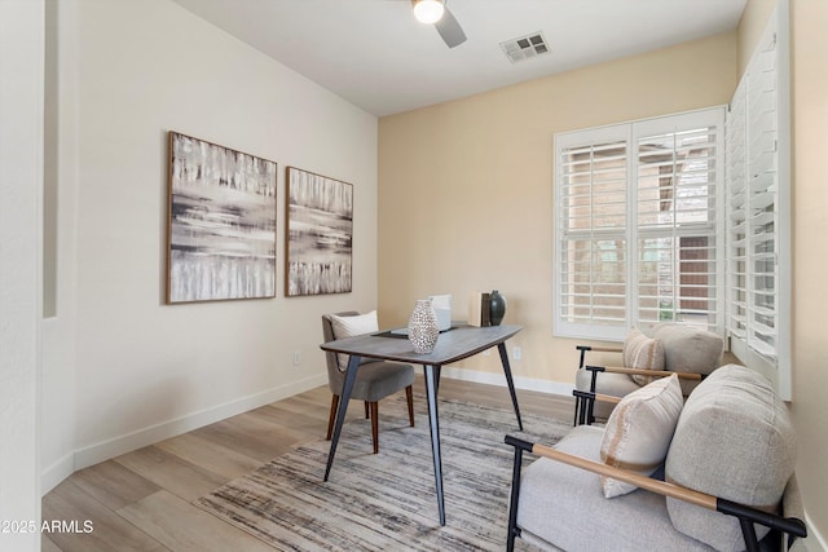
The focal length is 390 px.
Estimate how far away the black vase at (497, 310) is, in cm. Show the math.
Opposite edges: (496, 289), (496, 326)
Actual size ≈ 31.4 cm
Size in the image = 326 − 289 = 37 px
Distance = focal length × actual size ÷ size in the image = 390 × 31.4 ÷ 37 = 331.0 cm
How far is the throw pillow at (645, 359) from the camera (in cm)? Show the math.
Opposite edges: (638, 328), (638, 386)
Actual size ≈ 35.1 cm
Size in the image = 386 − 328 = 58 px
Distance = focal length × actual size ÷ size in the image = 390 × 35.1 ÷ 58 = 236.0 cm
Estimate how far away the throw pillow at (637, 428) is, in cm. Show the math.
Opposite edges: (657, 379), (615, 497)
Actual size ≈ 39.3 cm
Size in the image = √((657 − 615)² + (497 − 379)²) = 125 px
Distance = focal length × actual size ÷ size in the image = 390 × 39.3 ÷ 125 = 122.6 cm
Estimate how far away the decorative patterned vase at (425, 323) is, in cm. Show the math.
Opposite edges: (421, 299), (425, 354)
Actual size ≈ 28.6 cm
Size in the image = √((425 − 421)² + (354 − 299)²) = 55 px
Distance = focal length × actual size ÷ size in the image = 390 × 28.6 ÷ 55 = 202.8 cm
